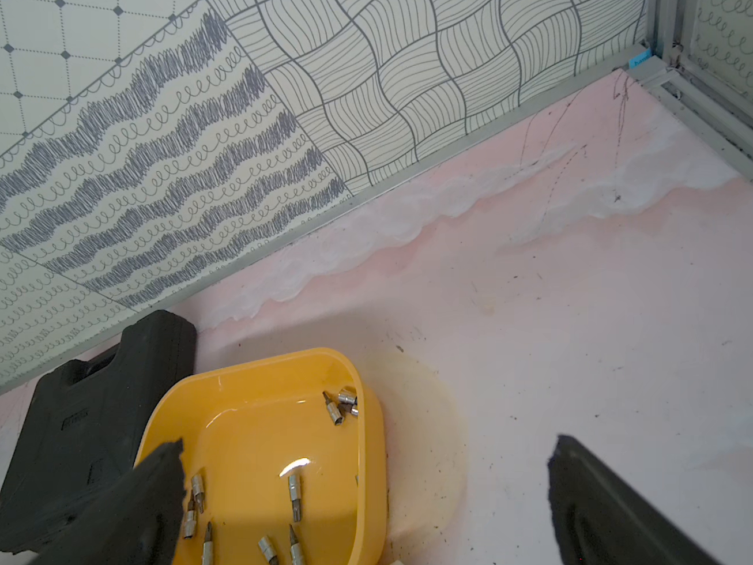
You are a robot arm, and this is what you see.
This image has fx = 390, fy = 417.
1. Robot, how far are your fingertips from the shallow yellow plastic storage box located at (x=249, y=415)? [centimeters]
about 35.4 centimeters
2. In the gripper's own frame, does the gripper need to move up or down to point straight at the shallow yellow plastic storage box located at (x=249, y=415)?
down
